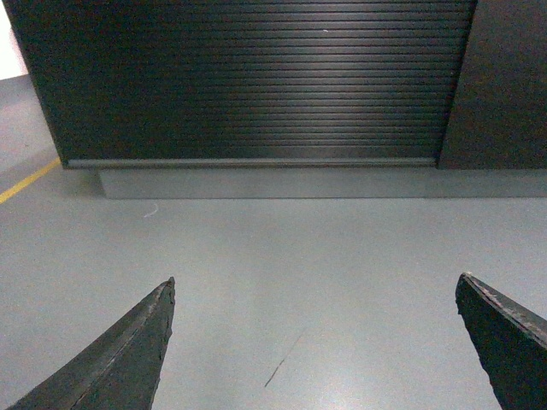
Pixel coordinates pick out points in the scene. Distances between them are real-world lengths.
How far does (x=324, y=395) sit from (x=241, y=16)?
965 millimetres

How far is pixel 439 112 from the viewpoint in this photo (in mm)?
1094

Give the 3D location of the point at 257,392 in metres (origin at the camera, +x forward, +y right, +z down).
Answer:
(0.673, -0.046, 0.358)

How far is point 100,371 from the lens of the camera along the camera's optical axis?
6.7cm

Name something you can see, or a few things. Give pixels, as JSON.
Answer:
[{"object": "taller dark panel", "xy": [508, 84]}]

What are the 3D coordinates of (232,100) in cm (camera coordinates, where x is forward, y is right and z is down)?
(112.6, -16.1, -36.8)

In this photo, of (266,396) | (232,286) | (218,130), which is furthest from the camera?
(218,130)

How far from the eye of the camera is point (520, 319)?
0.08m

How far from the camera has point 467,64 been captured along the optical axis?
99.1 cm

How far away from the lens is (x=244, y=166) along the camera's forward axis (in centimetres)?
127.0

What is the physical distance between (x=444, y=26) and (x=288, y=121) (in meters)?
0.52

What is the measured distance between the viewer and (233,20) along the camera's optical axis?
3.170 ft

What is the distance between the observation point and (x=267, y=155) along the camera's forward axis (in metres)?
1.23

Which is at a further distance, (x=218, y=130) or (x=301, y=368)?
(x=218, y=130)

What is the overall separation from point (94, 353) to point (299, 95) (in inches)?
43.48

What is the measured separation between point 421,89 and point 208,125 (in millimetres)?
712

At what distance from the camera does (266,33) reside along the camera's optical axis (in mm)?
1003

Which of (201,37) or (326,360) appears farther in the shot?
(201,37)
